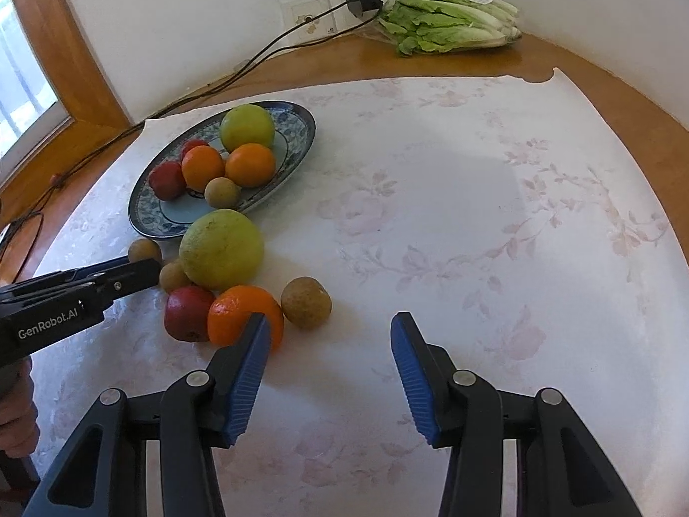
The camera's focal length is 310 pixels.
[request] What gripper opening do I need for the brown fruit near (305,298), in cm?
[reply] 2.5 cm
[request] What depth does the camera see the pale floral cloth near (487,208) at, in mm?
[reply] 165 mm
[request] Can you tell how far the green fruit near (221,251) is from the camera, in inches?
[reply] 5.7 in
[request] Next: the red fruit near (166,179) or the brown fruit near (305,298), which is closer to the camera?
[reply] the brown fruit
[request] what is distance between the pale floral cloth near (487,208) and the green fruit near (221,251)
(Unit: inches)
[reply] 5.9 in
